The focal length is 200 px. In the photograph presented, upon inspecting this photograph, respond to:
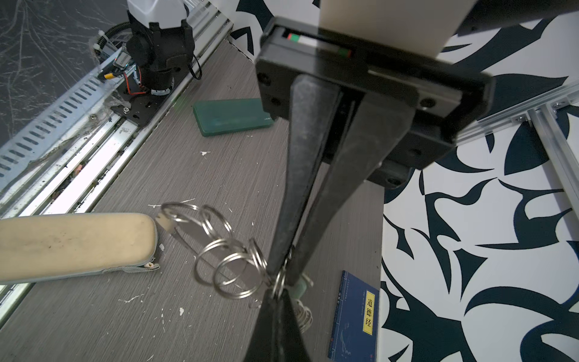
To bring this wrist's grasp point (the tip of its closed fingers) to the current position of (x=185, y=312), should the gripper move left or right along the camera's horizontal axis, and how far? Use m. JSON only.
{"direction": "left", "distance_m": 0.154}

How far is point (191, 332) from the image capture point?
1.117 ft

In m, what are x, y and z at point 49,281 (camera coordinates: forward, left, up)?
(0.275, 0.309, -0.125)

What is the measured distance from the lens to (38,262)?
24.4cm

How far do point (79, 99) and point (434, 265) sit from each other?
86.9 cm

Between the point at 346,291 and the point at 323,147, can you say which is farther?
the point at 346,291

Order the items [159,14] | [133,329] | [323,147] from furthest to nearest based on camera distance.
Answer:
[133,329]
[159,14]
[323,147]

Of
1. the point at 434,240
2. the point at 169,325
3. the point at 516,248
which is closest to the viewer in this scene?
the point at 169,325

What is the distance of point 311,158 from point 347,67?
0.126ft

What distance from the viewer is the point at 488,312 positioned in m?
0.44

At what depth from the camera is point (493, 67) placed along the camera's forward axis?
49.6 cm

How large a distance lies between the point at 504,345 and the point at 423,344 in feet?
0.49

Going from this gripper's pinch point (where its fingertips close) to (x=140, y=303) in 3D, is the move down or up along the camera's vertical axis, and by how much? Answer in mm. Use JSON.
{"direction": "down", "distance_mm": 125}

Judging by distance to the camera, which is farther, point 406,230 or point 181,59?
point 406,230

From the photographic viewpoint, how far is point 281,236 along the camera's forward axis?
87 millimetres

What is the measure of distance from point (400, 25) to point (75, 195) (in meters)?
0.43

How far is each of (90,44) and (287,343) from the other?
1.805ft

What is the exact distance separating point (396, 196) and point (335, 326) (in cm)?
48.9

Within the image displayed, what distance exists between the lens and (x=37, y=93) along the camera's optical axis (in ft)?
1.05

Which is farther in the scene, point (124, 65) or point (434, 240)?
point (434, 240)

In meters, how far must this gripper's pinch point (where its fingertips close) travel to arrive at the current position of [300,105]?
0.08

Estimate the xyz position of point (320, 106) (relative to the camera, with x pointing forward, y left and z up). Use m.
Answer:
(0.085, -0.018, 0.030)

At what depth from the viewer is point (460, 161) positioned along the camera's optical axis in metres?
0.62

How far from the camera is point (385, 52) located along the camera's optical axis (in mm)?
81

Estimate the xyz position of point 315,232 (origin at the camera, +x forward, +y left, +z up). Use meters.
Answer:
(0.086, -0.016, -0.019)

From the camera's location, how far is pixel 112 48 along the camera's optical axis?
396mm

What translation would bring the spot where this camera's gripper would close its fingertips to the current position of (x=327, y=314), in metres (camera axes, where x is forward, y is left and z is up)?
(0.393, -0.123, -0.245)
